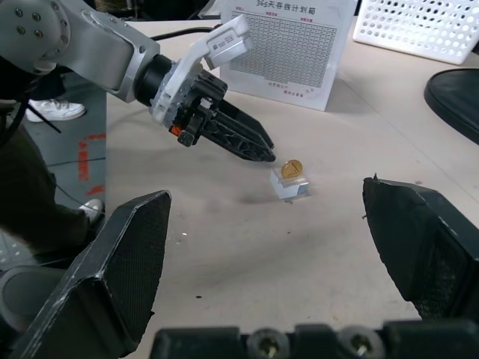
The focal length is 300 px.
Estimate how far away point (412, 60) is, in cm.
56.0
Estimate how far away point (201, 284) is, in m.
0.230
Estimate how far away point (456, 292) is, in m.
0.061
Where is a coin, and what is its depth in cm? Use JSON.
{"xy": [293, 167], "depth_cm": 28.7}
